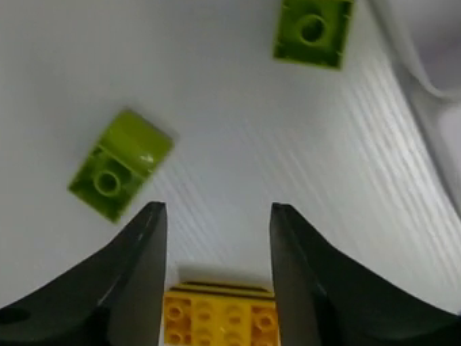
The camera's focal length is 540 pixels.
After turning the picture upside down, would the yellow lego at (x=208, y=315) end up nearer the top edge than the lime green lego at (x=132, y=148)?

Yes

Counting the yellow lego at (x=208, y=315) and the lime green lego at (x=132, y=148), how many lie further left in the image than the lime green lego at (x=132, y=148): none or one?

None

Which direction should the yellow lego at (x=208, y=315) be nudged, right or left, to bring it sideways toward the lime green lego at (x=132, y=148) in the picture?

Left

